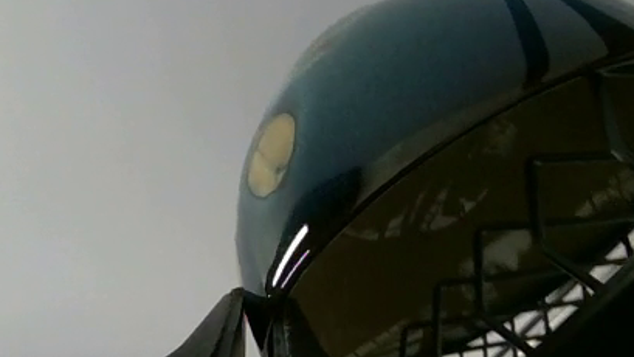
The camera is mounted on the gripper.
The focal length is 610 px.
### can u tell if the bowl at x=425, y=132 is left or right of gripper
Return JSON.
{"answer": "right"}

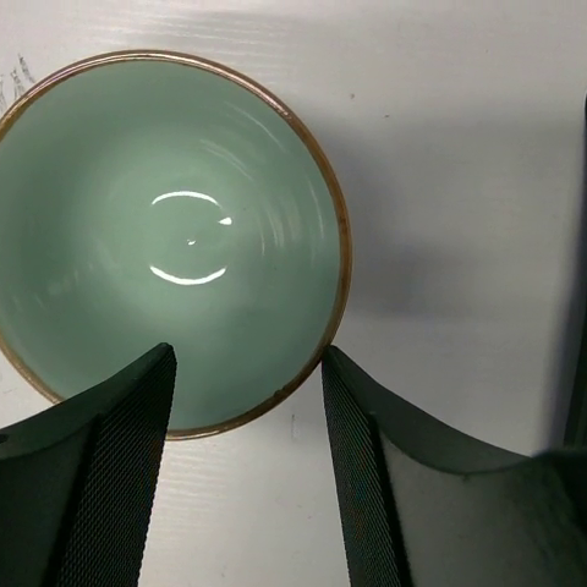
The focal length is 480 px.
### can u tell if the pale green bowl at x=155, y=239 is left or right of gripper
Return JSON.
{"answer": "left"}

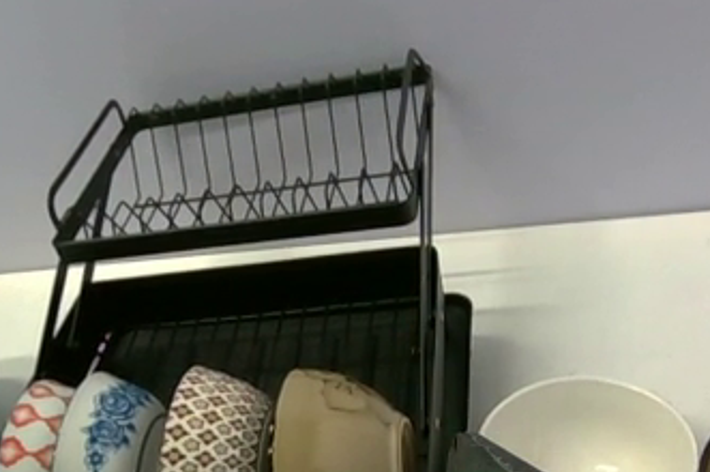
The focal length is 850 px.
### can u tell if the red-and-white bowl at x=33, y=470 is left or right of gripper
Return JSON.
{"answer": "left"}

